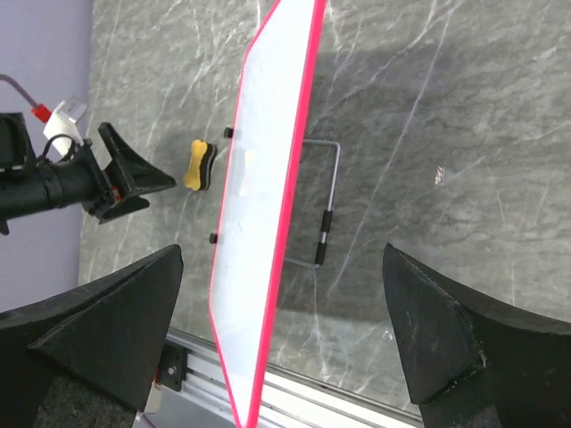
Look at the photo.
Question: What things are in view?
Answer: A white board with a pink rim and a wire stand, a small yellow and black object, a black robot gripper with cables, and dark gripper fingers at the edges.

Question: Sighting down the gripper, is the large flat white rectangular whiteboard at pixel column 259, row 205 within 4 centimeters of that line?
Answer: no

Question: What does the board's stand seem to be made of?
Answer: Metal wire

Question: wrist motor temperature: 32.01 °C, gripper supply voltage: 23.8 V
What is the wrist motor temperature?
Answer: 32.01 °C

Question: Please estimate how far the large flat white rectangular whiteboard at pixel column 259, row 205 lies ahead of the gripper tips along its pointing axis.
Answer: 10.1 centimeters

Question: State the distance between the gripper fingertips and the small yellow bone-shaped eraser at pixel column 200, row 165.
Answer: 40.2 centimeters

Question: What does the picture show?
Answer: A white board with a pink edge stands on a grey marbled surface, with a small yellow and black object behind it and a black robot gripper to the left.

